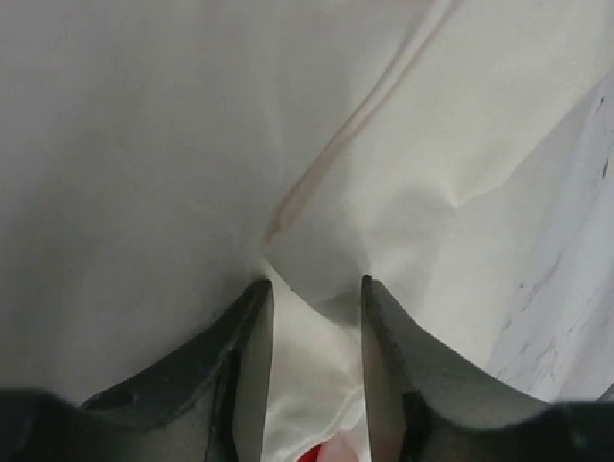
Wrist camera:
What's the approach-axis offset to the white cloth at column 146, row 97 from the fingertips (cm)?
0.7 cm

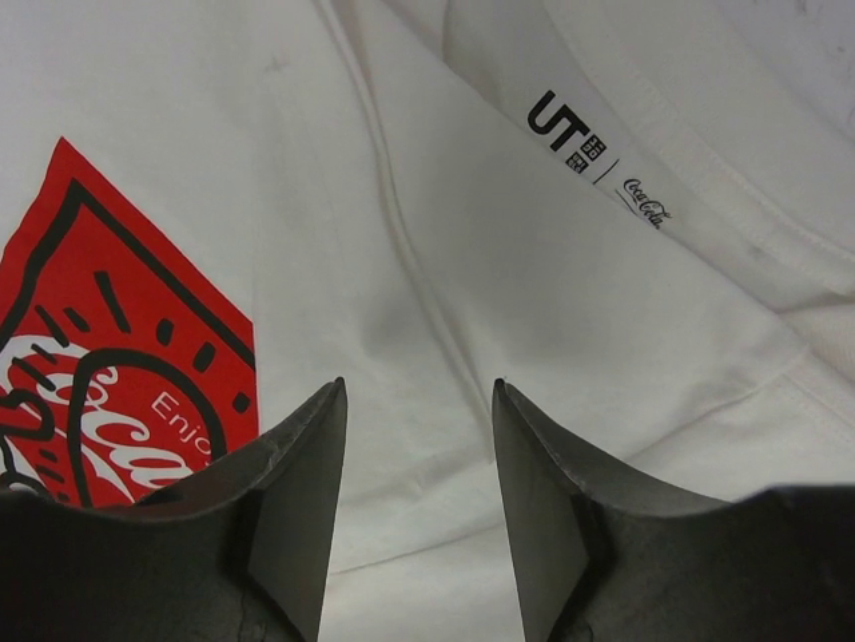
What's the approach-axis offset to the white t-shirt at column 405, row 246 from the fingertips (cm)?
4.1 cm

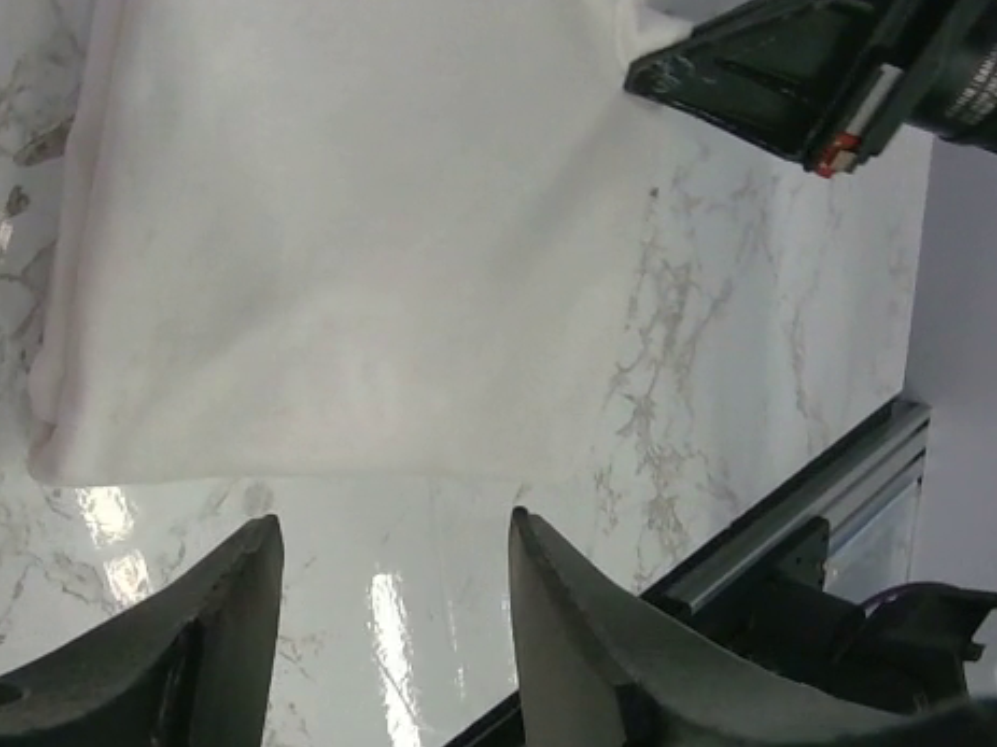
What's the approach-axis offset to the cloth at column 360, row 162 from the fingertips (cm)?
16.6 cm

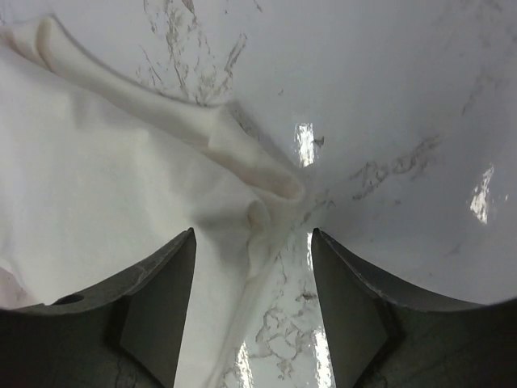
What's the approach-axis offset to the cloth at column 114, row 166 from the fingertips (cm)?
5.0 cm

